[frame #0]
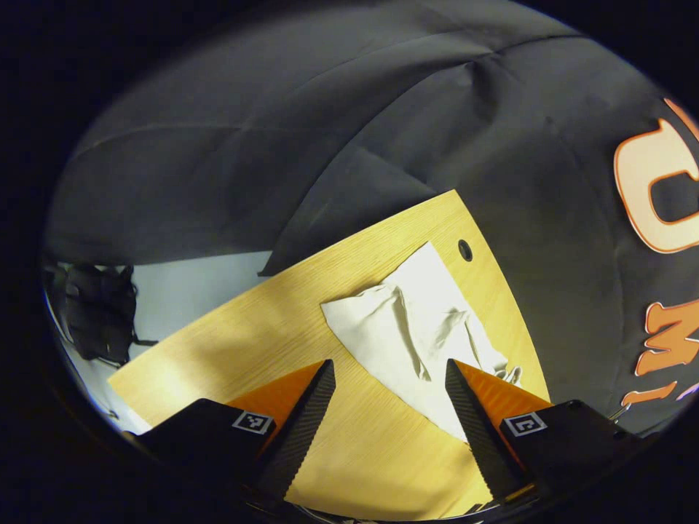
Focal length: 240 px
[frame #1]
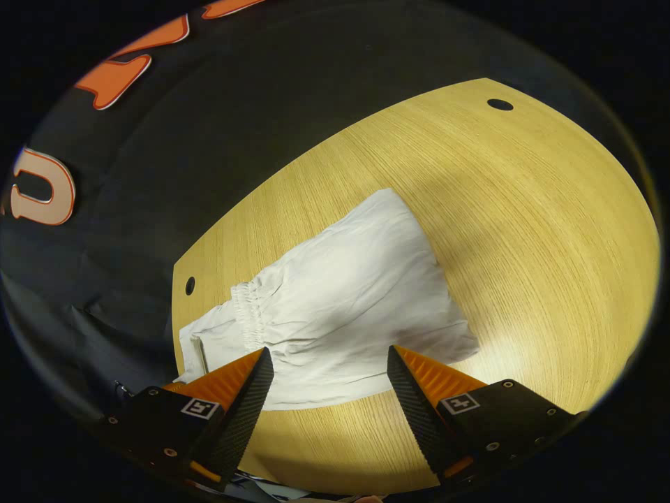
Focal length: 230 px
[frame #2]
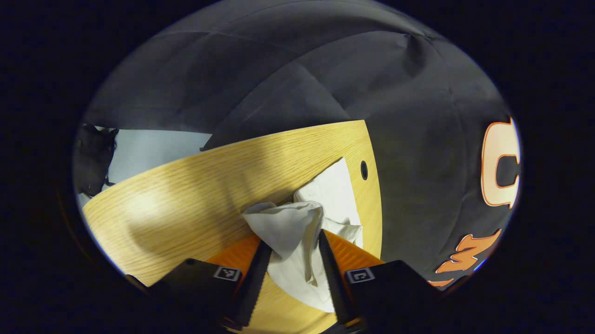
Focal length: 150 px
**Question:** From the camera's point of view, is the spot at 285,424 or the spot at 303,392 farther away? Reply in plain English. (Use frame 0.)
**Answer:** The spot at 303,392, by depth.

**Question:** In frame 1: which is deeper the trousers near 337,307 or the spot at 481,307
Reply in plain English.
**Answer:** The more distant is the trousers near 337,307.

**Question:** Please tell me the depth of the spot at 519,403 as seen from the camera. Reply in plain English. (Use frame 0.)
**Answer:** About 0.064 meters.

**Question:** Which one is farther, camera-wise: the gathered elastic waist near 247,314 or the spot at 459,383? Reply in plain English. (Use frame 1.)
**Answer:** I think the gathered elastic waist near 247,314.

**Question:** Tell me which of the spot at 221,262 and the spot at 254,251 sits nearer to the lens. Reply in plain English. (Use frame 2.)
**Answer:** The spot at 221,262 is closer to the camera.

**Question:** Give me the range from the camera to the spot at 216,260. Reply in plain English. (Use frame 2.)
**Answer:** That's 0.072 meters.

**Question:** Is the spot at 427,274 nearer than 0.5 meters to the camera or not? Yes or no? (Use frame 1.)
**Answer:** yes

